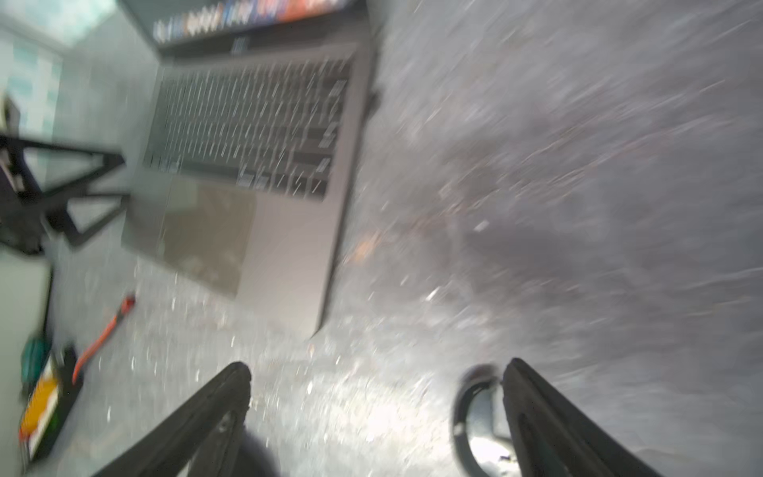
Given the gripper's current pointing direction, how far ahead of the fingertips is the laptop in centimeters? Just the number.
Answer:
18.0
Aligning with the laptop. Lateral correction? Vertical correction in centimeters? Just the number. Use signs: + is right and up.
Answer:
[-12.3, +2.4]
